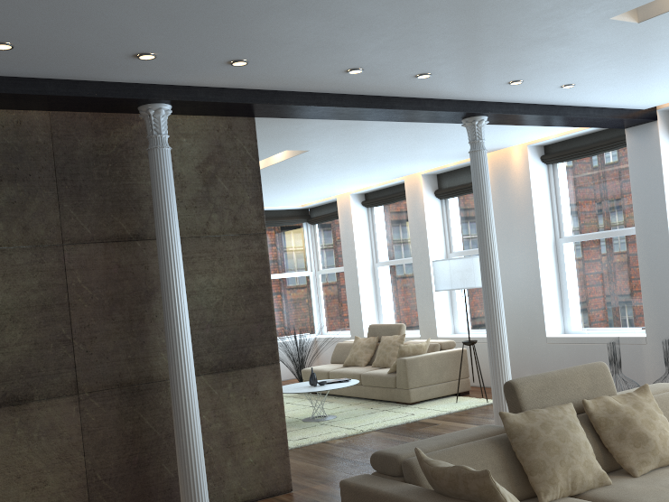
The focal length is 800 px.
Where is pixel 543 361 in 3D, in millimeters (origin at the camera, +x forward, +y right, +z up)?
(9700, 2540, -1347)

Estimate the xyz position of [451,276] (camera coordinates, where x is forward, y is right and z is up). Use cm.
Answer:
(920, 135, -30)

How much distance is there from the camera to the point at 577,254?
31.5 feet

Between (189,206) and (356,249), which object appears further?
(356,249)

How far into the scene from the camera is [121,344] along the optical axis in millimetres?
5498

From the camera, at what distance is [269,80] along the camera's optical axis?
5564 millimetres

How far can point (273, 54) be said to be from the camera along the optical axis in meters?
4.97

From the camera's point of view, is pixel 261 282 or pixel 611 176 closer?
pixel 261 282

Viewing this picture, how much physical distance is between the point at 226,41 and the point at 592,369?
283 centimetres

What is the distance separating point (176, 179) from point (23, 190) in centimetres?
106

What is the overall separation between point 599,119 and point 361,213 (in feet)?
18.7

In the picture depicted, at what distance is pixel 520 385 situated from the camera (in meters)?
4.29

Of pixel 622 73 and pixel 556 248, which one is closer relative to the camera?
pixel 622 73

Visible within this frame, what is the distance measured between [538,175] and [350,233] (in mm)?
3982

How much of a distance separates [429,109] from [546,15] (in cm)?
192

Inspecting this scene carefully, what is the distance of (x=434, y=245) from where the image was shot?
37.6ft

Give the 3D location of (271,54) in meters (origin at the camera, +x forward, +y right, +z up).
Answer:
(4.96, -0.39, 1.20)

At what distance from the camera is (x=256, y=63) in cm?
512

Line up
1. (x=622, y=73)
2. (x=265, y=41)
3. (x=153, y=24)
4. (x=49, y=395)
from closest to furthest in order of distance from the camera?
(x=153, y=24)
(x=265, y=41)
(x=49, y=395)
(x=622, y=73)

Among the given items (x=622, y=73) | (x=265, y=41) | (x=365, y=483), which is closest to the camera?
(x=365, y=483)

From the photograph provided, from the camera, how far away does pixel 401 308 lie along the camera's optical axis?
41.3 ft

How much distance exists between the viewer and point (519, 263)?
9.94 meters

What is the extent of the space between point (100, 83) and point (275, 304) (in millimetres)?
9273
